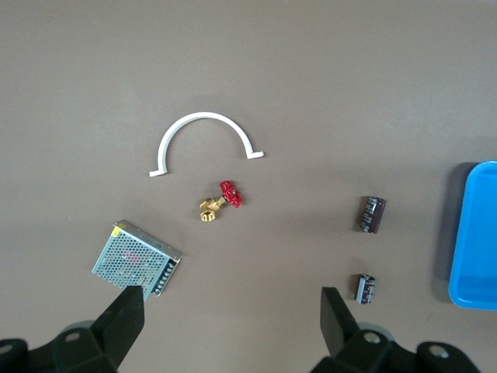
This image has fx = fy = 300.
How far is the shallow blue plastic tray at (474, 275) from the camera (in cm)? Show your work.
True size ≈ 24.9 cm
Edges: (472, 169), (472, 308)
Size in pixels = 308 − 169 = 139 px
Distance = focal length × true size ÷ size in pixels = 300 × 24.9 ÷ 139 = 53.7 cm
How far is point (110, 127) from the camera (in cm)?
53.3
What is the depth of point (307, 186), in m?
0.542
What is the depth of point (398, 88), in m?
0.516
